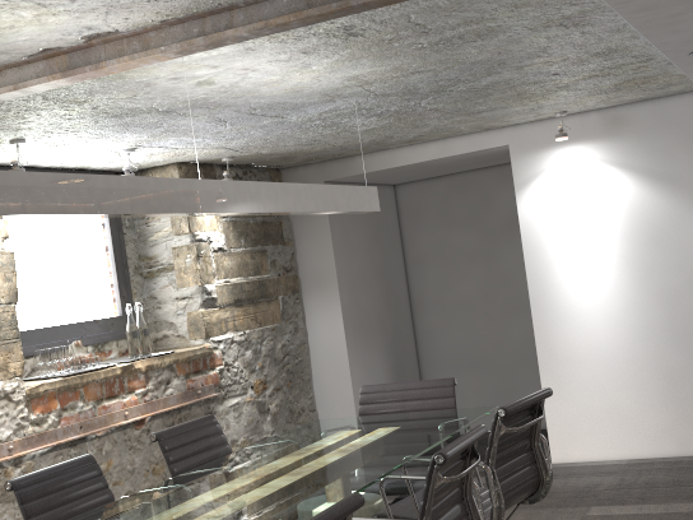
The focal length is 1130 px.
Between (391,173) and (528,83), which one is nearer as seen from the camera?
(528,83)

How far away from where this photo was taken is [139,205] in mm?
3308

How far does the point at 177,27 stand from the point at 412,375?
5.84 metres

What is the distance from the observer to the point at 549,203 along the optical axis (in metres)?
7.11

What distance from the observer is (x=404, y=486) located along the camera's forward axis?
4.67m

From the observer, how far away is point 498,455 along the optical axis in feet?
13.3

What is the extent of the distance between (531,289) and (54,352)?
124 inches

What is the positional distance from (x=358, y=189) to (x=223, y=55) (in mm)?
1257

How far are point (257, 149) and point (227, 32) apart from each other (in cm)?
341

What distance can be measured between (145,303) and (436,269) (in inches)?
114

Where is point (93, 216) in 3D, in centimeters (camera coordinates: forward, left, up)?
(315, 71, 12)

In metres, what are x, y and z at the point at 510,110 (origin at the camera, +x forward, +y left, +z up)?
(6.40, -0.91, 0.83)

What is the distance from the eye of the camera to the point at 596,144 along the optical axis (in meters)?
6.99

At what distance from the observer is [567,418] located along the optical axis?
7123 millimetres

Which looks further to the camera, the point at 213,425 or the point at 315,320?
the point at 315,320

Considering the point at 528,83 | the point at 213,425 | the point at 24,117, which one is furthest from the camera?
the point at 528,83

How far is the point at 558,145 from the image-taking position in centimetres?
708

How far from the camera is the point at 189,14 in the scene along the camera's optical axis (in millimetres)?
3184

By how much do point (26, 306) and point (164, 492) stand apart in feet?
7.18

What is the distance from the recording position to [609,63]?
17.1ft

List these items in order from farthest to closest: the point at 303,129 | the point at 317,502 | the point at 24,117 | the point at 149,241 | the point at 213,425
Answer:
the point at 149,241 > the point at 303,129 > the point at 213,425 > the point at 24,117 > the point at 317,502

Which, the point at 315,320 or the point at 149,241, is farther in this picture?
the point at 315,320

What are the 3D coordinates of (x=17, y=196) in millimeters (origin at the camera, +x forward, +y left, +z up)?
(2803, 824, 158)
